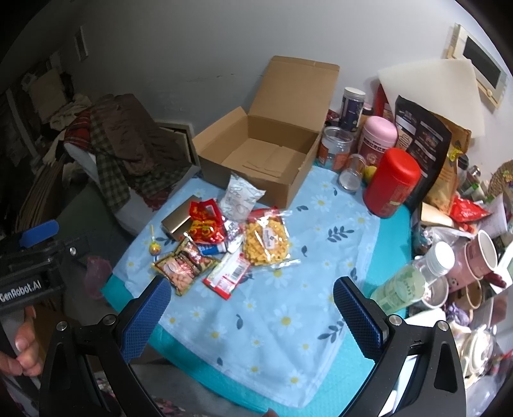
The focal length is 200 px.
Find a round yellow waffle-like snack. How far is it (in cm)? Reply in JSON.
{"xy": [266, 243], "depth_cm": 34.4}
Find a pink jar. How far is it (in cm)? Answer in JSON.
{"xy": [378, 138], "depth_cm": 40.5}
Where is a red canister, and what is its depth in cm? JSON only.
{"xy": [398, 173], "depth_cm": 31.0}
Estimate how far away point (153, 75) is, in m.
0.756
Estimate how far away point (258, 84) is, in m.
0.601
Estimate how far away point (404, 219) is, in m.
0.396
